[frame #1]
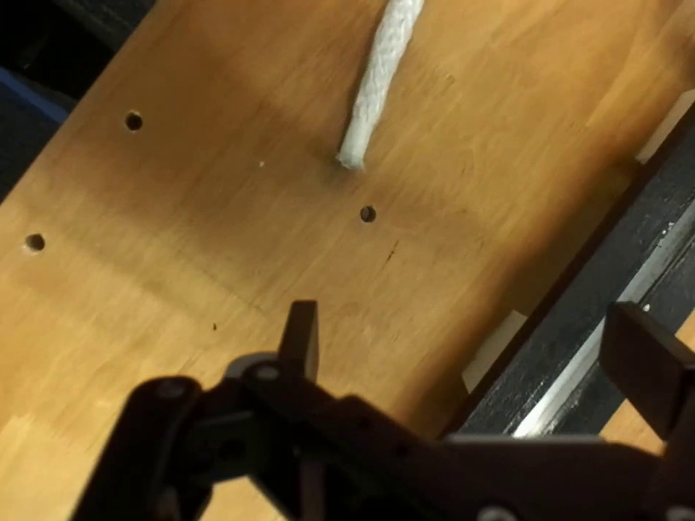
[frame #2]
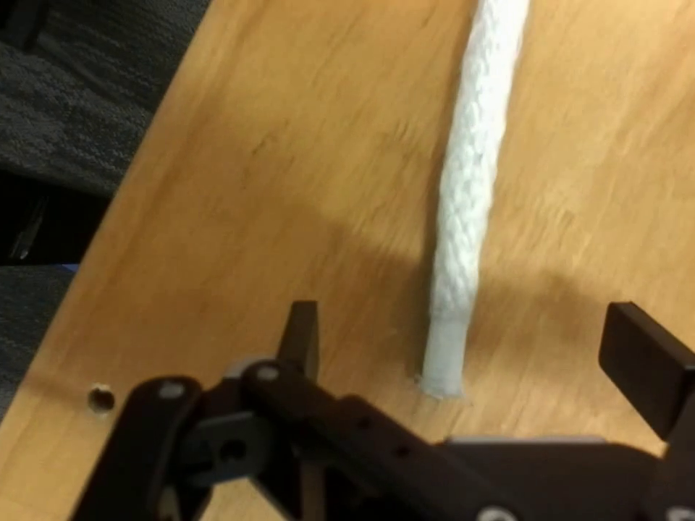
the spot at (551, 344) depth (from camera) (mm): 189
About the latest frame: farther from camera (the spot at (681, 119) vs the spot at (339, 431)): spot at (681, 119)
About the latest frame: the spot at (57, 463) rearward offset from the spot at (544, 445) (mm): 86
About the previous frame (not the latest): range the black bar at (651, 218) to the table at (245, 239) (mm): 215
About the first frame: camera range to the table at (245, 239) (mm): 296
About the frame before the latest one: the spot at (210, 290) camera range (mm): 298
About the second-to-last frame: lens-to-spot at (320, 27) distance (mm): 284
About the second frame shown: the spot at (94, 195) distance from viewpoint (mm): 575
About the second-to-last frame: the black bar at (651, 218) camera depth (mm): 269
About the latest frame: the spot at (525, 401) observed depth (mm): 190
